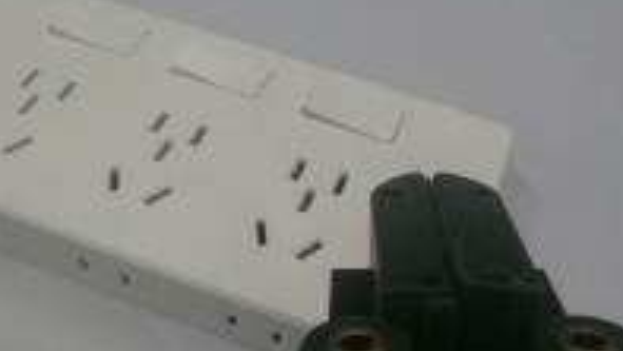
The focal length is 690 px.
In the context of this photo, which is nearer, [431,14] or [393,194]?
[393,194]

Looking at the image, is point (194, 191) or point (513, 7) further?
point (513, 7)

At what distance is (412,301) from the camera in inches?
3.03

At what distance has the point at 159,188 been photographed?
191 mm

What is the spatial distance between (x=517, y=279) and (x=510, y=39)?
0.696ft

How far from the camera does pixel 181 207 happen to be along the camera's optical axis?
187 millimetres

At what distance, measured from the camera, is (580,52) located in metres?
0.27

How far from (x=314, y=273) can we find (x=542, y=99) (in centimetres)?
12.5

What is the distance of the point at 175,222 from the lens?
18.4 centimetres

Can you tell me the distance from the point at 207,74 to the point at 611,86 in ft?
0.50

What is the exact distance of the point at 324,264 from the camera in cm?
17.7

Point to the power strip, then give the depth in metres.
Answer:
[115, 143], 0.200 metres

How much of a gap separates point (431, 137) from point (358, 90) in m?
0.03

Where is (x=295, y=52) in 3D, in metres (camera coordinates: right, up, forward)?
(-0.006, 0.046, 0.261)

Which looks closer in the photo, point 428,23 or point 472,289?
point 472,289

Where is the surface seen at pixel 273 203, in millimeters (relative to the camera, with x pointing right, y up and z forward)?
(-10, -8, 188)

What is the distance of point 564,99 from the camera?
0.822 ft

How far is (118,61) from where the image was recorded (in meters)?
0.22
